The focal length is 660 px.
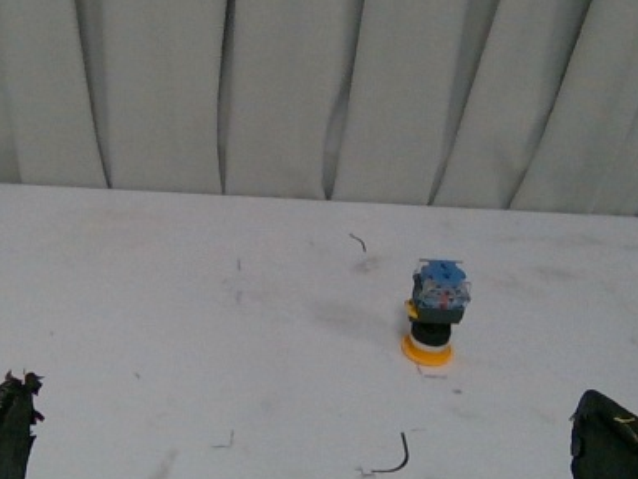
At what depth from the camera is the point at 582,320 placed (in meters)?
0.588

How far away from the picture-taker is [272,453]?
42.0 centimetres

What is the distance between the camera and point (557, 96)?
0.666 metres

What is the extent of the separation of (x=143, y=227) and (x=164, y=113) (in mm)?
116

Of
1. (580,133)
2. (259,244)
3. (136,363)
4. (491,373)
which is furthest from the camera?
(580,133)

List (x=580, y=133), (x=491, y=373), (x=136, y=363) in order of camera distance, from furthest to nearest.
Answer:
(x=580, y=133) → (x=491, y=373) → (x=136, y=363)

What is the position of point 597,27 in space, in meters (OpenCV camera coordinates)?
(0.244, -0.188, 0.617)

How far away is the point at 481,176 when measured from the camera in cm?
72.3

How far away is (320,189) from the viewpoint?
28.39 inches

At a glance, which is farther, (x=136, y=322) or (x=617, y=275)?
(x=617, y=275)

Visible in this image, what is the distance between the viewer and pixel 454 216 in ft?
2.389

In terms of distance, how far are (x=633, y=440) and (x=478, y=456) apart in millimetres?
372

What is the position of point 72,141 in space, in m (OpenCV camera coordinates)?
(-0.253, -0.100, 0.652)

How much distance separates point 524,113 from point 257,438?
16.86 inches

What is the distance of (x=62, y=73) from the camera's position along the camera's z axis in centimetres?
60.2

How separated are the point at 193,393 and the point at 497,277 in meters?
0.314

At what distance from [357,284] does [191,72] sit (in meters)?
0.253

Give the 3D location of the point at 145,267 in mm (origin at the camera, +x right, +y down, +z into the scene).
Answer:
(-157, 25, 582)

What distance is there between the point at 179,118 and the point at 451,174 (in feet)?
0.951

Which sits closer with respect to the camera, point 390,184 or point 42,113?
point 42,113

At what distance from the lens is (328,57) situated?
0.626 m

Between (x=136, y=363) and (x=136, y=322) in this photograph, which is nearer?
(x=136, y=363)

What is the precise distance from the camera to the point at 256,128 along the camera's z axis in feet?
2.185
